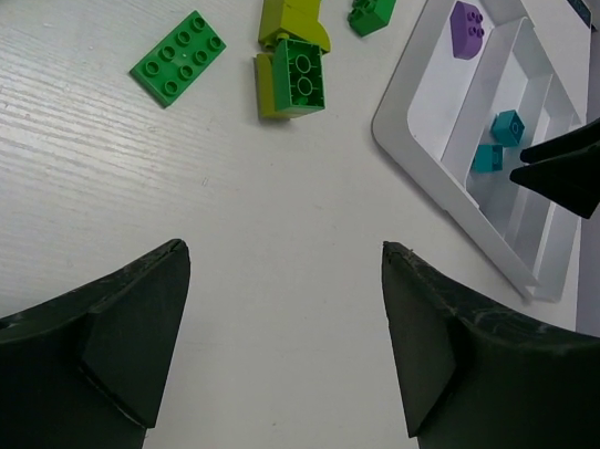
What's the camera's distance to the stepped green brick at (x=299, y=92)?
A: 114.6 cm
B: 30.5 cm
C: 59.1 cm
=> B
Need depth of the purple brick at (x=466, y=18) from the camera.
A: 75.8 cm
B: 47.3 cm
C: 194.8 cm
D: 121.5 cm
=> B
gripper aperture needed for the stepped green brick at (x=299, y=92)?
A: 3.7 cm
B: 1.7 cm
C: 8.0 cm
=> A
How long is the stepped green brick at (x=299, y=92) from one end to the other?
A: 1.1 cm
B: 3.2 cm
C: 5.3 cm
D: 1.9 cm
=> C
How long is the purple brick at (x=466, y=18), measured along its longest visible side?
A: 5.9 cm
B: 3.2 cm
=> A
Can you estimate how wide the purple brick at (x=466, y=18) actually is?
A: 3.4 cm
B: 2.0 cm
C: 1.1 cm
=> A
